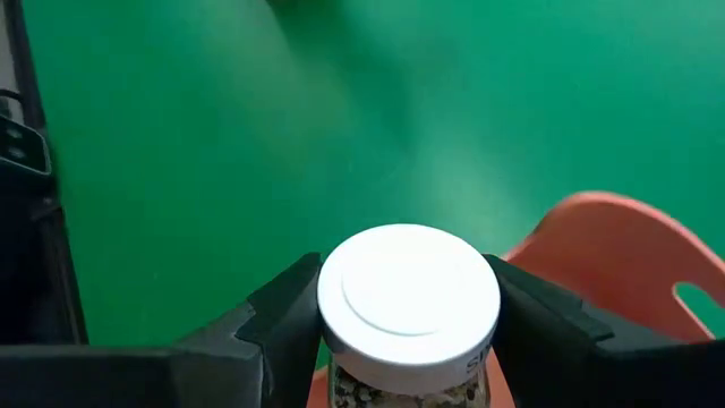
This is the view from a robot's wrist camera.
Question: Estimate, in the real 3D scene, the distance from the spot at pixel (676, 87) to the white-capped jar at (409, 297).
Answer: Going straight from the spot at pixel (676, 87) to the white-capped jar at (409, 297) covers 25.7 centimetres.

Question: Need the camera-distance difference: the spot at pixel (158, 194) minus the white-capped jar at (409, 297).
Answer: Seen from the camera, the spot at pixel (158, 194) lies further off than the white-capped jar at (409, 297) by about 17.5 centimetres.

Question: Estimate depth: the spot at pixel (136, 290).
Answer: The scene depth at the spot at pixel (136, 290) is 23.5 centimetres.

Question: Give the depth of the spot at pixel (392, 101) relative to the camera.
Answer: The camera sees the spot at pixel (392, 101) at a depth of 26.0 centimetres.

Question: Given the spot at pixel (136, 115) and the spot at pixel (364, 147), return the one farther from the camera.
Answer: Of the pair the spot at pixel (136, 115) and the spot at pixel (364, 147), the one farther out is the spot at pixel (136, 115).

